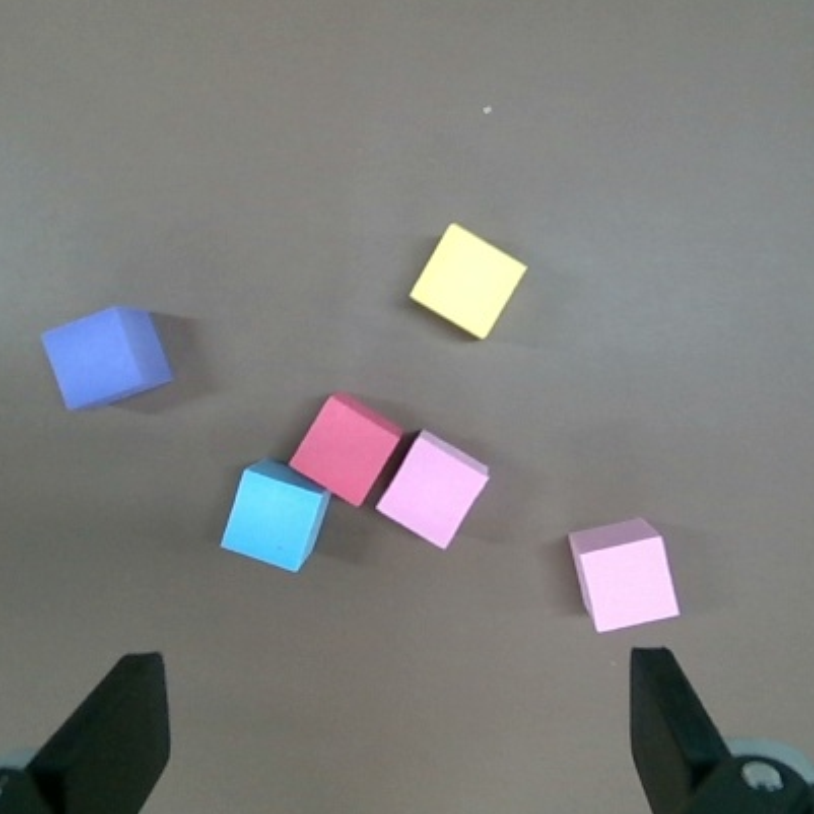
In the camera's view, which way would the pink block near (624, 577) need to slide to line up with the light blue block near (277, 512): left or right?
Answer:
left
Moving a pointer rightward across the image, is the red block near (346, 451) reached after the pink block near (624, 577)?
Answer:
no
